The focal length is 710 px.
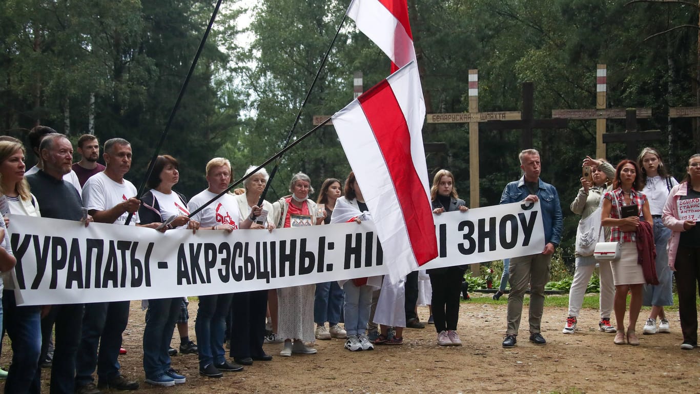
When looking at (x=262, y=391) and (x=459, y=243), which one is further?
(x=459, y=243)

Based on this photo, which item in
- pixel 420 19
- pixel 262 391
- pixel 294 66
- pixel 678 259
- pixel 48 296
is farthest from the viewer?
pixel 294 66

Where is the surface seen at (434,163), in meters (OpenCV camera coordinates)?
(3.63, -1.44, 30.59)

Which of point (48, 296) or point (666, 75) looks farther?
point (666, 75)

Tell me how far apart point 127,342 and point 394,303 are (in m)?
3.15

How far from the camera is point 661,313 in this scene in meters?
8.67

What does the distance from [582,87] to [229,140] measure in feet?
95.8

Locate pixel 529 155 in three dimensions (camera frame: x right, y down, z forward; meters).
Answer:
(1.96, -0.46, 7.83)

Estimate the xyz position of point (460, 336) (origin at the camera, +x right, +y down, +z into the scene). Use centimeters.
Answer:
(133, 167, 859)

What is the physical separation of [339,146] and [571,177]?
12.6m

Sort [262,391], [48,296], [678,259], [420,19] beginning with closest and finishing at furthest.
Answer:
[48,296]
[262,391]
[678,259]
[420,19]

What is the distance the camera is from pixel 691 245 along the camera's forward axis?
7.40 meters

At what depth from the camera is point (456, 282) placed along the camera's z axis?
7.78m

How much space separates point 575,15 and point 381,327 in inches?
879

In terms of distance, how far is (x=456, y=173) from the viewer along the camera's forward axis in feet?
106

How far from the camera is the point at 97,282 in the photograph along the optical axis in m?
5.34

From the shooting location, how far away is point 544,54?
2975 centimetres

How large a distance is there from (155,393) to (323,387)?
135 cm

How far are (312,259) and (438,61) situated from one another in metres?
26.8

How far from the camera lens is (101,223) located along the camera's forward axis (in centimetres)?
540

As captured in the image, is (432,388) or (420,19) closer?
(432,388)

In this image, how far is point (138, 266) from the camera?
564 centimetres

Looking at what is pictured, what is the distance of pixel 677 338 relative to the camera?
813cm
